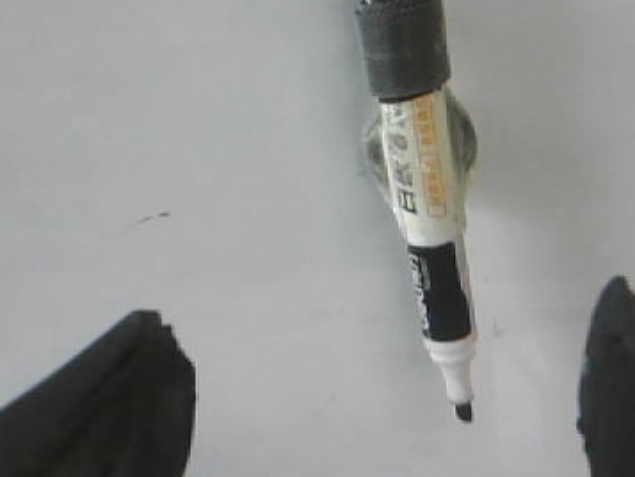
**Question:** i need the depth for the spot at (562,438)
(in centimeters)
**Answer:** 27.8cm.

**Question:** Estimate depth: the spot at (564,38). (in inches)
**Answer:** 8.6in.

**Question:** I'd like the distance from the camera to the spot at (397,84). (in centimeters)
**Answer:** 20.5cm.

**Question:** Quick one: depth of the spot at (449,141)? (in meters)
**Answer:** 0.214m.

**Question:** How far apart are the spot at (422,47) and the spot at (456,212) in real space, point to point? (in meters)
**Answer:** 0.044m.

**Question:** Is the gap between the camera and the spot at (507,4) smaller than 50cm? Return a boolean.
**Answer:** True

